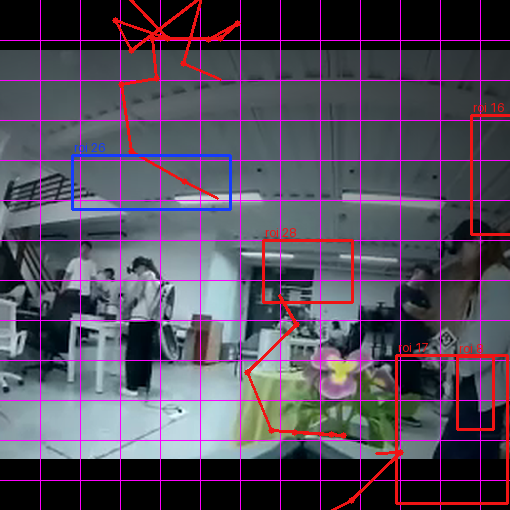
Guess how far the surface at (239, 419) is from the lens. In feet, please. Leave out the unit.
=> 4.5
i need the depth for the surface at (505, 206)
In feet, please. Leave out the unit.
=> 9.4
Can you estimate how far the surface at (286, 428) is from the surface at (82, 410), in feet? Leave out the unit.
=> 6.6
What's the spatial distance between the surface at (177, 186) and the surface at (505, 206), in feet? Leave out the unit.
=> 16.1
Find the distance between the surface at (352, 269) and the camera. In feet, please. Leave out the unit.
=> 15.0
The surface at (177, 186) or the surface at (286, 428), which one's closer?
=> surface at (286, 428)
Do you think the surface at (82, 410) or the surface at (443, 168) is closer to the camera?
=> surface at (82, 410)
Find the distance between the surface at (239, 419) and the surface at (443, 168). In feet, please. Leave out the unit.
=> 11.0
